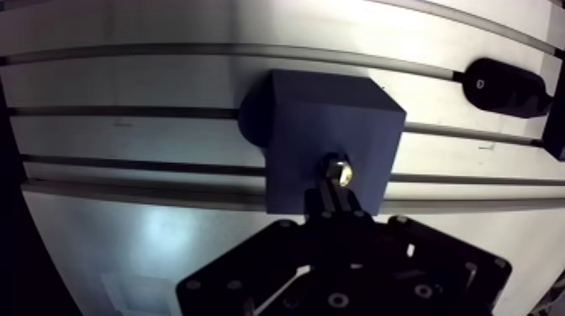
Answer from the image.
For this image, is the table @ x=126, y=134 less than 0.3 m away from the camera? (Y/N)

Y

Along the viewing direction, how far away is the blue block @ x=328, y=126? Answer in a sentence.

By my estimate, the blue block @ x=328, y=126 is 0.172 m from the camera.

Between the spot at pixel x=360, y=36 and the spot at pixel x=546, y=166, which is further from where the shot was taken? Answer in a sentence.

Ranking the spot at pixel x=546, y=166 and the spot at pixel x=360, y=36 by depth, the farther comes out as the spot at pixel x=546, y=166.

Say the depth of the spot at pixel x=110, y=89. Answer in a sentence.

The distance from the camera to the spot at pixel x=110, y=89 is 0.227 m.

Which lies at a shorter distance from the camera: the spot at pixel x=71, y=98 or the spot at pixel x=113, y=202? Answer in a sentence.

Comparing how far the spot at pixel x=71, y=98 and the spot at pixel x=113, y=202 are from the camera, the nearer is the spot at pixel x=71, y=98.

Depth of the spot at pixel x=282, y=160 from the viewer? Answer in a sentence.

Measured from the camera, the spot at pixel x=282, y=160 is 0.181 m away.

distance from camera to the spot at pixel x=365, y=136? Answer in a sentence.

The distance between the camera and the spot at pixel x=365, y=136 comes out to 0.175 m.

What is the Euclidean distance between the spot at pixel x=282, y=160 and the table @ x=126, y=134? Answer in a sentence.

The spot at pixel x=282, y=160 and the table @ x=126, y=134 are 0.143 m apart.

